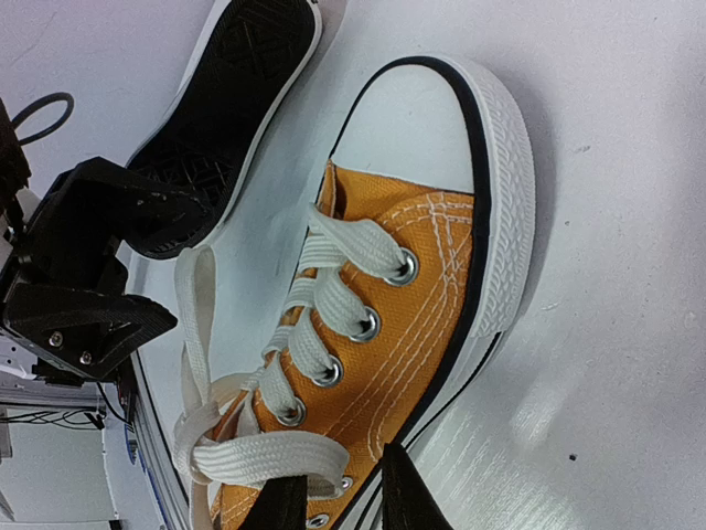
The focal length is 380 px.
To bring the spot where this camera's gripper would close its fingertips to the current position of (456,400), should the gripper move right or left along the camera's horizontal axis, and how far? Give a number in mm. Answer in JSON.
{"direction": "right", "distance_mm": 36}

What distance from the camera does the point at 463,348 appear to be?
0.316ft

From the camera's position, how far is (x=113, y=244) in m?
0.202

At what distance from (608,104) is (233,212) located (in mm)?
253

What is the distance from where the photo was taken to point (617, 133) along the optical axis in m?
0.090

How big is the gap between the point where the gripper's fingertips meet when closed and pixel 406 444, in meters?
0.035

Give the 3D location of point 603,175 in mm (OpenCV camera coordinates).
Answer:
(77, -27, 94)

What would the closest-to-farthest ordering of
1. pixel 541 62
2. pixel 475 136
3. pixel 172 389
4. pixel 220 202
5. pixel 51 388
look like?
pixel 475 136, pixel 541 62, pixel 220 202, pixel 172 389, pixel 51 388

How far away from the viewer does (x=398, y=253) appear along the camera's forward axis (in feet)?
0.298

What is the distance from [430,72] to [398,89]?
11 mm

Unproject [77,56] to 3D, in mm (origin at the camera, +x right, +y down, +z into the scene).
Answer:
(-425, -332, 437)

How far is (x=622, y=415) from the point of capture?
0.265 feet

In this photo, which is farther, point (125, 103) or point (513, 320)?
point (125, 103)

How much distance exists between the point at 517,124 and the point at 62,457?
5.743 ft

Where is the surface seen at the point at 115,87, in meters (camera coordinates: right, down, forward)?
(-0.374, -0.289, 0.495)

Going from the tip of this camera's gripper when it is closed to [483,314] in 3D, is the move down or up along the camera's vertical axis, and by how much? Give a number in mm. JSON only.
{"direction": "up", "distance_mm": 39}

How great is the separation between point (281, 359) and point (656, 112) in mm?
134

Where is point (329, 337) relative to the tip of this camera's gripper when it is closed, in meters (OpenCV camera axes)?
(-0.006, -0.033, 0.004)

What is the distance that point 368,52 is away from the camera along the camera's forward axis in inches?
7.19

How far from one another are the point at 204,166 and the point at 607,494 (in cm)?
27.8

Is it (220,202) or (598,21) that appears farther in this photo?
(220,202)

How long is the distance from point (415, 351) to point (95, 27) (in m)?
0.668

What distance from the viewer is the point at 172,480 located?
0.330 m

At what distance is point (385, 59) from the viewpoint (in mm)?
172

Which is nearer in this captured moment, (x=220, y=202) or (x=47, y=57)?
(x=220, y=202)

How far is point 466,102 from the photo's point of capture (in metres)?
0.087

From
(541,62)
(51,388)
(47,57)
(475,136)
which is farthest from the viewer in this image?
(51,388)
